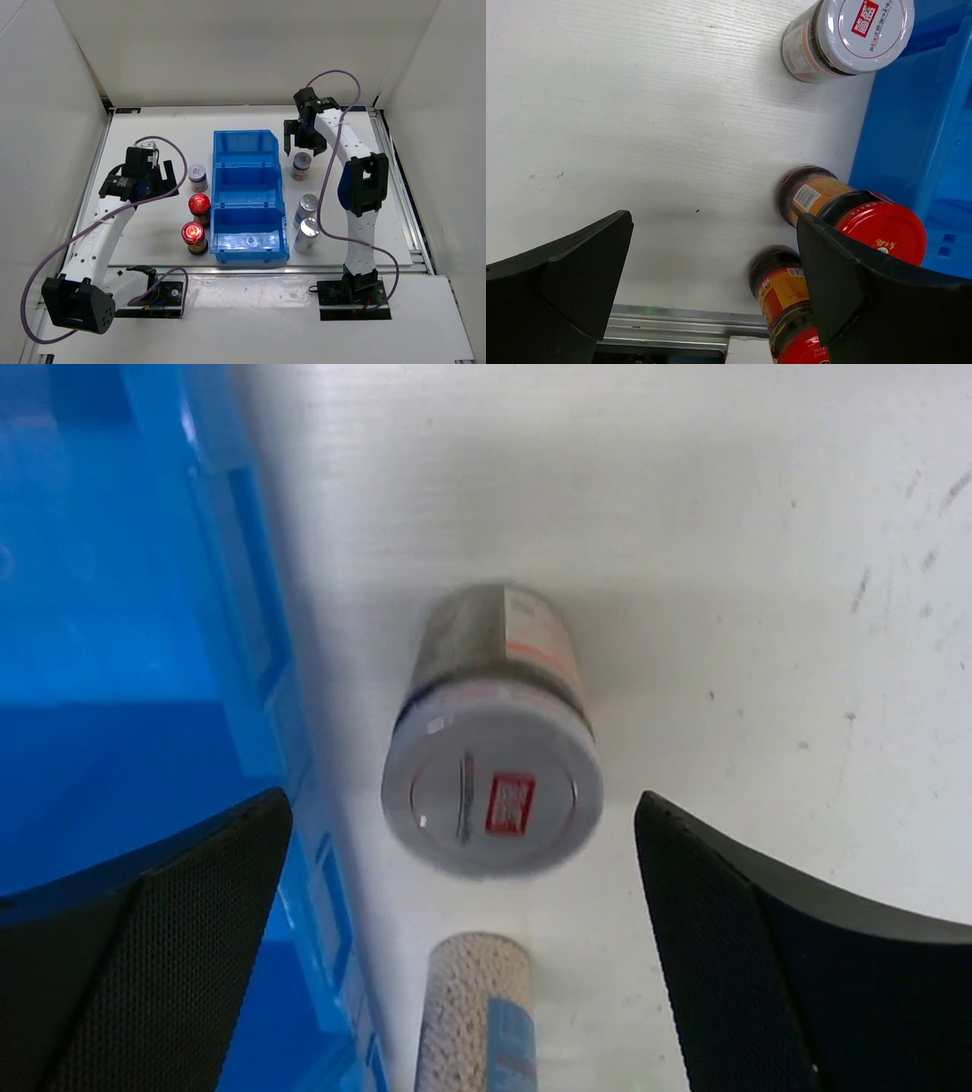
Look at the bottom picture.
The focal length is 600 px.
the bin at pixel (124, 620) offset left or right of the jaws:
0.137 m left
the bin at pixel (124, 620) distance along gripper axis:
0.099 m
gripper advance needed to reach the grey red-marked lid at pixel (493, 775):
0.009 m
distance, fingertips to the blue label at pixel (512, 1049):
0.186 m
